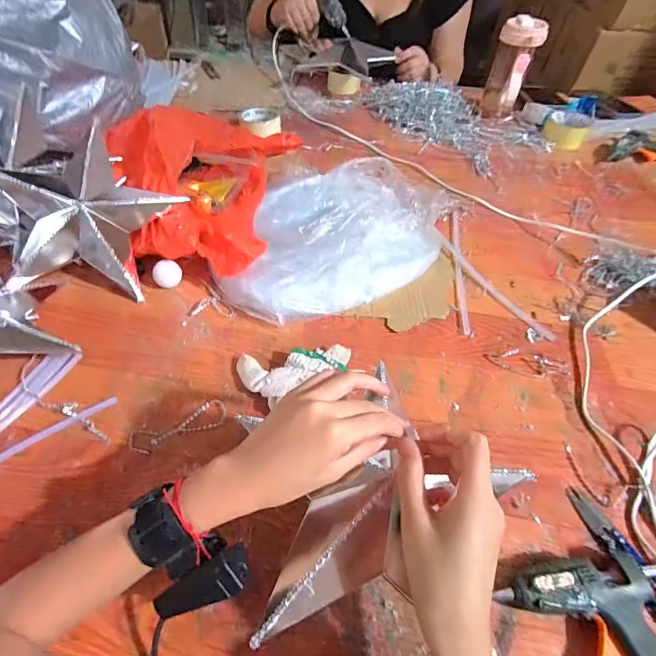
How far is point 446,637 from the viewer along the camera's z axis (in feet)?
0.741

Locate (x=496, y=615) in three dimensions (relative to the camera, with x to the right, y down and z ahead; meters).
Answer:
(0.141, 0.245, 0.357)

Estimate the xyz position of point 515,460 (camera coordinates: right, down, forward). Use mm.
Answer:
(199, 143, 455)

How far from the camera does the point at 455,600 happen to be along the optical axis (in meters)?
0.228

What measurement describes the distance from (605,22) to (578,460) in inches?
67.91

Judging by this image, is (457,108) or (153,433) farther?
(457,108)

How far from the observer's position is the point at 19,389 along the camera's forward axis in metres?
0.443

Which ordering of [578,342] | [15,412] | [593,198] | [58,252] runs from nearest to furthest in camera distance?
[15,412] → [58,252] → [578,342] → [593,198]

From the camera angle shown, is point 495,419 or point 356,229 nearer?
point 495,419

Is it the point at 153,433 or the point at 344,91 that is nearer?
the point at 153,433

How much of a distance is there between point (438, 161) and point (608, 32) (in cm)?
118.7

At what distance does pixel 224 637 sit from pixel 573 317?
1.877 ft

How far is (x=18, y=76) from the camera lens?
58.2 centimetres

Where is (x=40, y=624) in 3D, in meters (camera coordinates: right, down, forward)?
(-0.193, 0.198, 0.251)

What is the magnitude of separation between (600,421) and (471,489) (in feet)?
1.113

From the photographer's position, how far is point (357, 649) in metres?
0.333

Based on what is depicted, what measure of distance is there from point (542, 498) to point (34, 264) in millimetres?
663

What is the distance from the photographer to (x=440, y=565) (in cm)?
23.8

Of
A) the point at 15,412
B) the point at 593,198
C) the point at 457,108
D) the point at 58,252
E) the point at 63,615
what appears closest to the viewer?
the point at 63,615

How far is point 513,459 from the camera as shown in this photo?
45.5 centimetres

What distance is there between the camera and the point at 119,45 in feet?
2.305

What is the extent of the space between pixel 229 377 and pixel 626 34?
5.933 feet

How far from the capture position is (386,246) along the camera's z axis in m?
0.569
